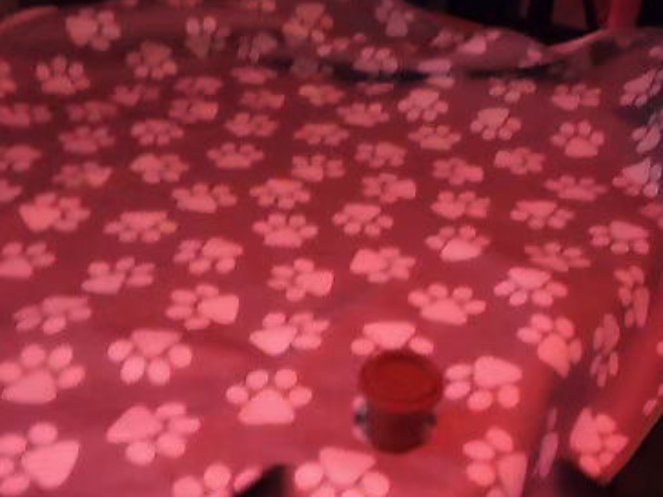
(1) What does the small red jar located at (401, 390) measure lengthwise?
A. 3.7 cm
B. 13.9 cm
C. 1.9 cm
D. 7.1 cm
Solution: A
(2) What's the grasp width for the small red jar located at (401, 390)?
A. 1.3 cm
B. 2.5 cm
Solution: B
